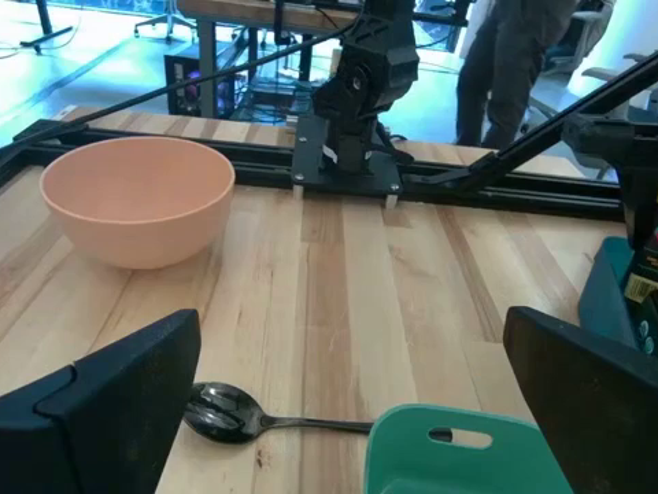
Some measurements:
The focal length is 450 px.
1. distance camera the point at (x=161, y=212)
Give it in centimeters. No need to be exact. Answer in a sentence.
The camera is separated from the point at (x=161, y=212) by 43 cm.
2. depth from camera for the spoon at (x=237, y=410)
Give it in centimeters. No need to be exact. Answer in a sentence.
Relative to the camera, the spoon at (x=237, y=410) sits at a depth of 26 cm.
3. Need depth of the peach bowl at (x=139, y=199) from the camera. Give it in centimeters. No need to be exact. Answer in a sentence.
In camera coordinates, the peach bowl at (x=139, y=199) has a depth of 42 cm.
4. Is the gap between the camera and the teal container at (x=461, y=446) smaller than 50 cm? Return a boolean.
True
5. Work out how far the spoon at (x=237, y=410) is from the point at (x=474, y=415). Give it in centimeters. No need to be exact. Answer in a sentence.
Taking depth into account, the spoon at (x=237, y=410) and the point at (x=474, y=415) are 13 cm apart.
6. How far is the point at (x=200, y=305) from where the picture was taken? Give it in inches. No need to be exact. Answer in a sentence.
Relative to the camera, the point at (x=200, y=305) sits at a depth of 14 in.
